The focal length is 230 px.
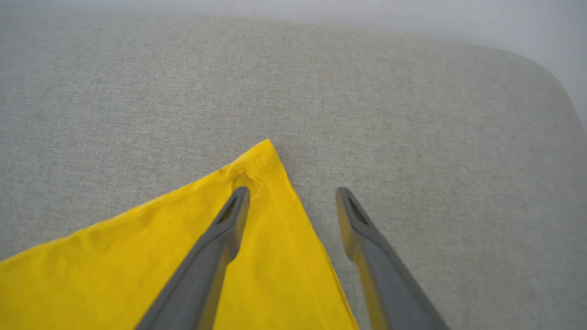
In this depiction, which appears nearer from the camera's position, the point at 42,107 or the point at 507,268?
the point at 507,268

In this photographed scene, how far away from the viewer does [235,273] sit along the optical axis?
14.4cm

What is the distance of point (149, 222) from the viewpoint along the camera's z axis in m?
0.152

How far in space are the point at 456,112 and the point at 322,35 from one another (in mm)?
154

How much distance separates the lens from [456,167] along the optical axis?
0.184 m

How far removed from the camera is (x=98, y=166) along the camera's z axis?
16.6 centimetres

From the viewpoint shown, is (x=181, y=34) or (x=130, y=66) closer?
(x=130, y=66)

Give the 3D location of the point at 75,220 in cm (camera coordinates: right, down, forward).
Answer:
(-15.0, 3.9, 15.2)

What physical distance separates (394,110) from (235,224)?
18.0 centimetres

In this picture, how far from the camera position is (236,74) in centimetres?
20.8

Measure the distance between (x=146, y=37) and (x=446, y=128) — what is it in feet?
0.992

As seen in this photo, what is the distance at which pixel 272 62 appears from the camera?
217 mm

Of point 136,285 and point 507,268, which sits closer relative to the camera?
point 136,285

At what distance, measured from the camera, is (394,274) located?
0.064 meters

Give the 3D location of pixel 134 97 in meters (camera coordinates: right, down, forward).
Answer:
(-0.135, -0.057, 0.191)

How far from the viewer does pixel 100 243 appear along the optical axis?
144mm

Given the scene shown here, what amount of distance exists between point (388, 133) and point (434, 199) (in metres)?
0.063
